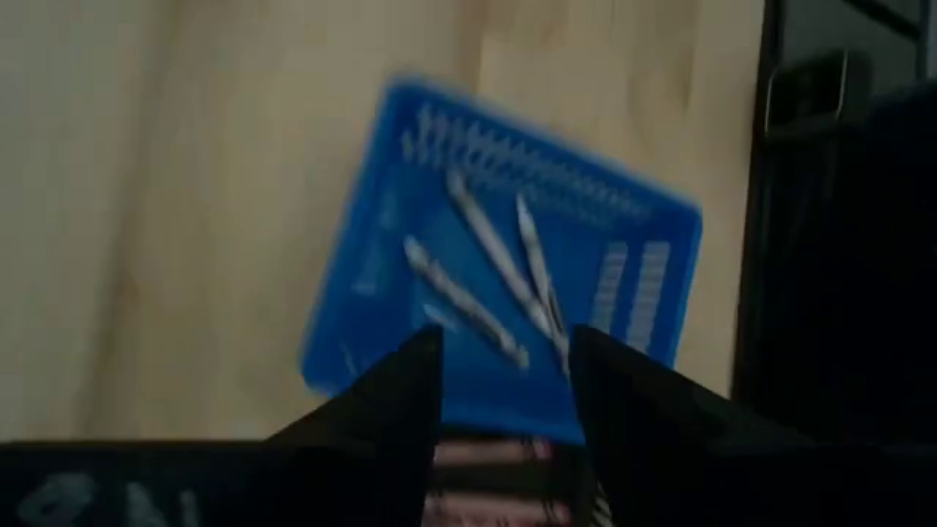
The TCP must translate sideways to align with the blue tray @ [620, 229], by 2.6 in to the right.
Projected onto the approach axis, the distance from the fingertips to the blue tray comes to 5.4 in.
